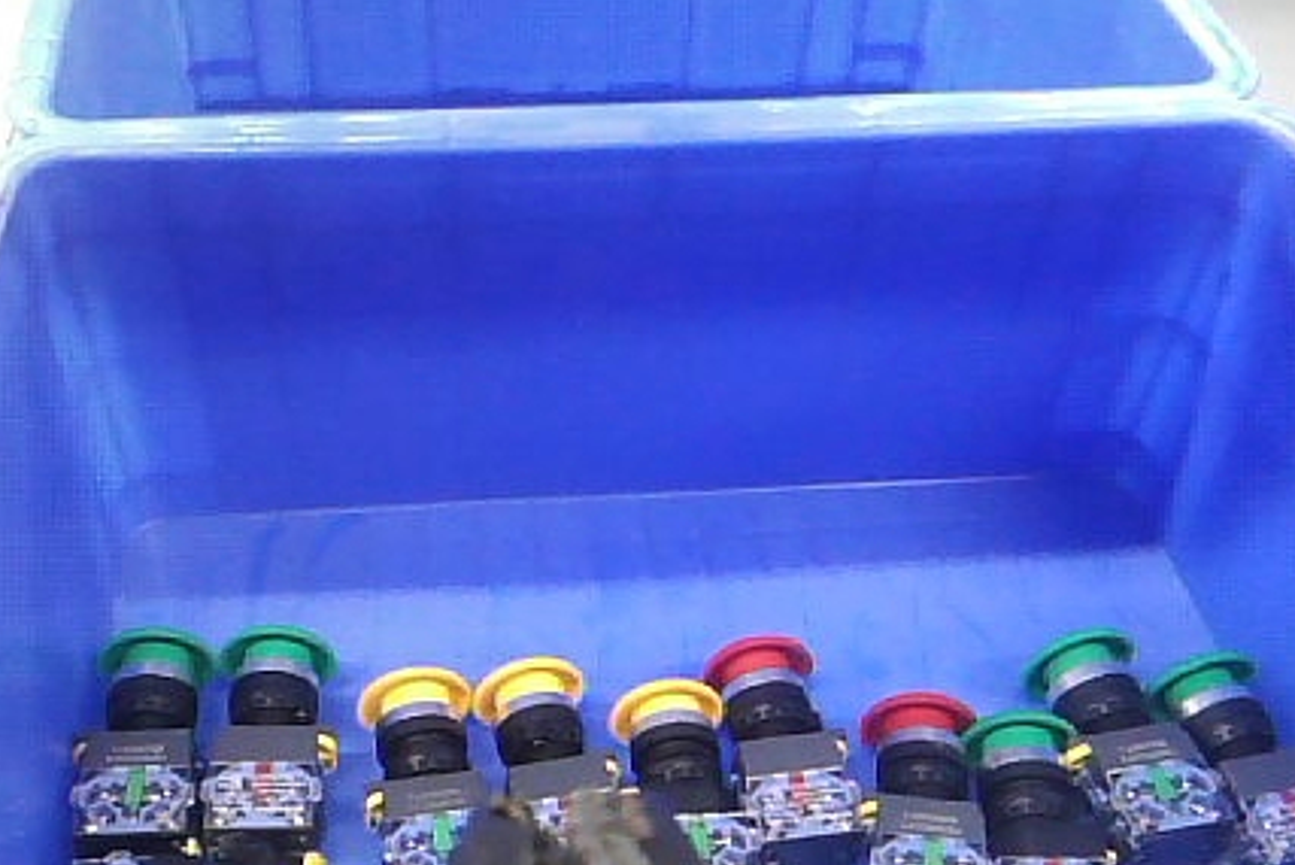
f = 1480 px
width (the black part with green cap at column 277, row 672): 0.034 metres
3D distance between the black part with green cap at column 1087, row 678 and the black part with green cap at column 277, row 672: 0.266 metres
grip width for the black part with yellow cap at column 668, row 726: 0.028 metres
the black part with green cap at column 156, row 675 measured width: 0.029 metres
